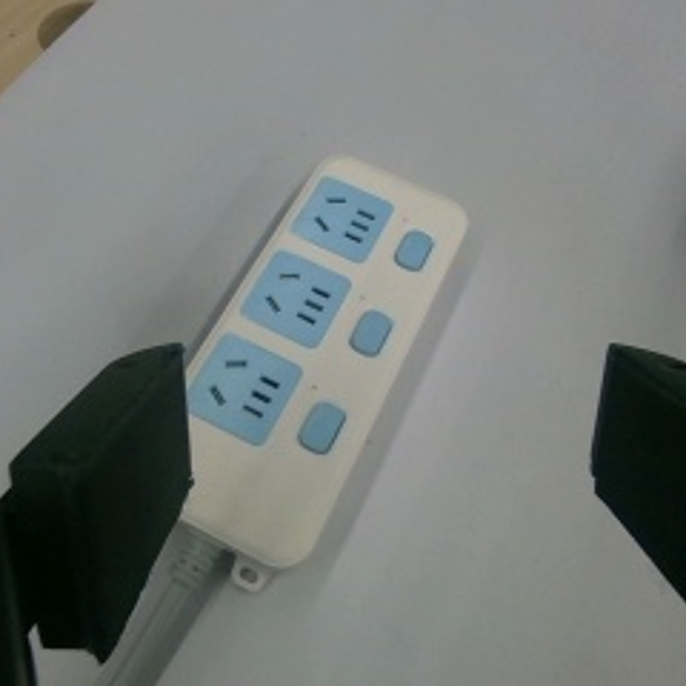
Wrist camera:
What would you say the width of the power strip at (298, 364) is?

0.070 m.

What's the biggest dimension of the power strip at (298, 364)?

0.162 m.

depth from camera for the power strip at (298, 364)

0.233 m.

